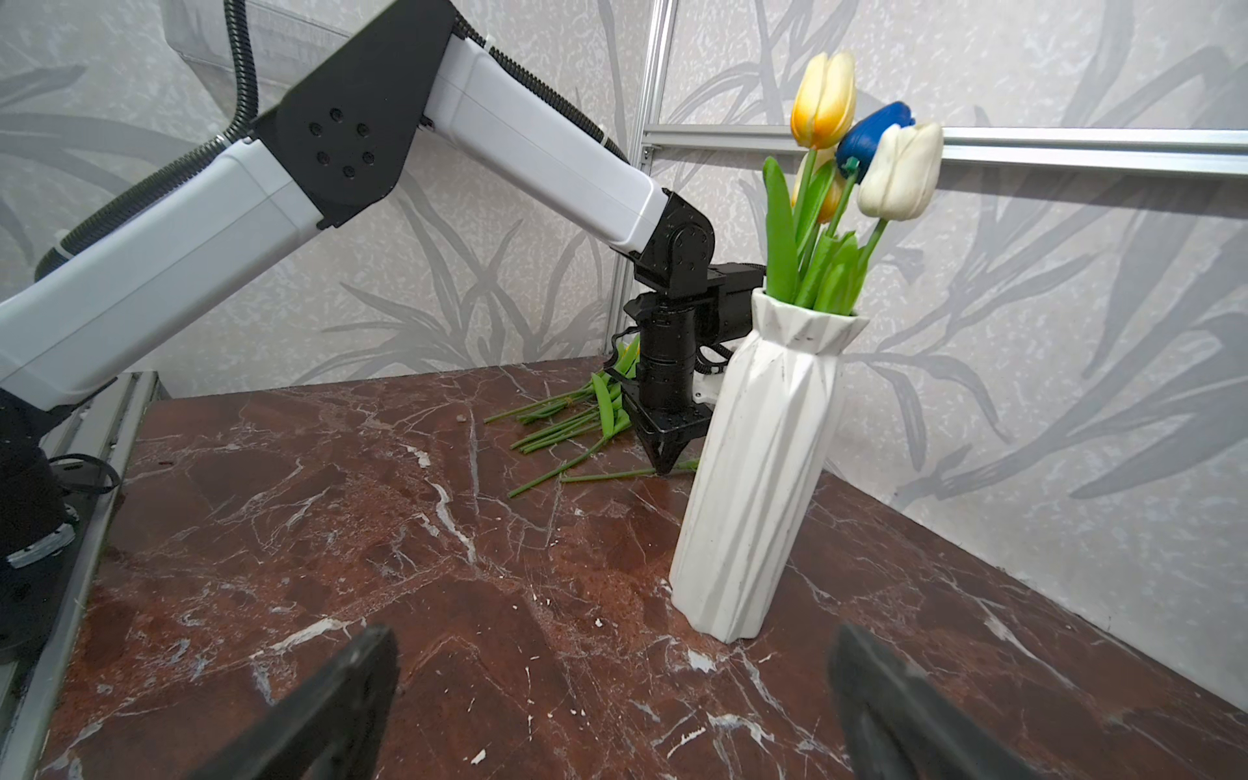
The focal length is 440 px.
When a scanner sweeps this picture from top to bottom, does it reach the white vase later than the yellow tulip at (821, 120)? yes
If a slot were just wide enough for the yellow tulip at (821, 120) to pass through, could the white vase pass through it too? no
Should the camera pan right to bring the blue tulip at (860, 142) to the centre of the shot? yes
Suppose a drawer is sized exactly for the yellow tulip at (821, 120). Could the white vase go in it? no
